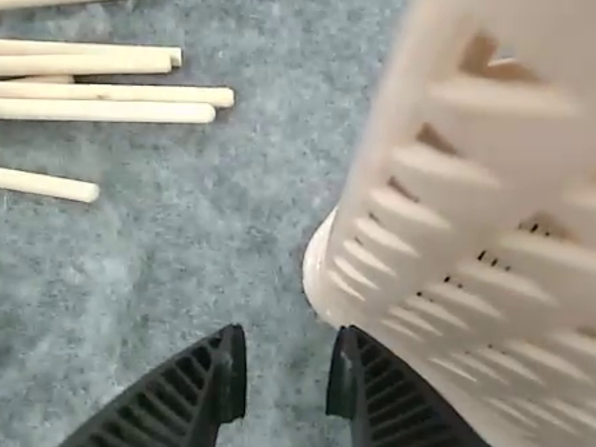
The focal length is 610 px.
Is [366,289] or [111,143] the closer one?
[366,289]

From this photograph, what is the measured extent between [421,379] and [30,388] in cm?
10.8

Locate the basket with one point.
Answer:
(551, 197)

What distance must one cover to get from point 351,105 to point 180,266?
0.073 m

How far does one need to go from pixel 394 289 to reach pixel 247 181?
0.073 meters

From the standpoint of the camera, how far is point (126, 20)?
195 millimetres

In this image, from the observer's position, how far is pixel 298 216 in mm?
180

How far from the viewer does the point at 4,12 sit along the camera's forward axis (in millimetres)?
193

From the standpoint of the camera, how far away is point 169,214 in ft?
0.583

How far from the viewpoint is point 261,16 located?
19.9 centimetres

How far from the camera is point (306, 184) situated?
18.3cm

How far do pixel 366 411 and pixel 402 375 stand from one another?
1.4 centimetres

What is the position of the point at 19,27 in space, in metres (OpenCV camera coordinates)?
(-0.088, -0.062, 0.192)

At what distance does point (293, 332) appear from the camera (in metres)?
0.170

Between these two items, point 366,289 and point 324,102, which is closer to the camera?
point 366,289

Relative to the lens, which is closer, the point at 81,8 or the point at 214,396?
the point at 214,396

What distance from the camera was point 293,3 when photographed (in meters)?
0.201

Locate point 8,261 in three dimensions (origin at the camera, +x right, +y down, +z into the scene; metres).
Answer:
(-0.083, 0.011, 0.171)
